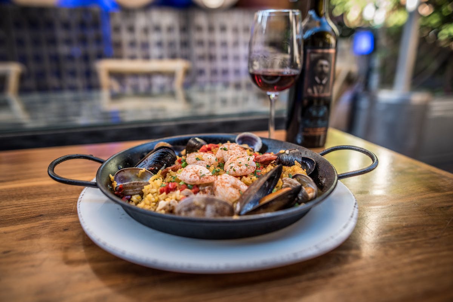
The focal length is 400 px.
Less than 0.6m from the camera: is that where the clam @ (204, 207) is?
yep
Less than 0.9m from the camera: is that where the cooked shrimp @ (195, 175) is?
yep
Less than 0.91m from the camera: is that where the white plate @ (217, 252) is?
yep
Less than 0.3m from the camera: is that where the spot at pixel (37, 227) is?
nope
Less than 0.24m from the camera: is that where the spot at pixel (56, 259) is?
nope
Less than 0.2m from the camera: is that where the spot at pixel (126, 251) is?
nope
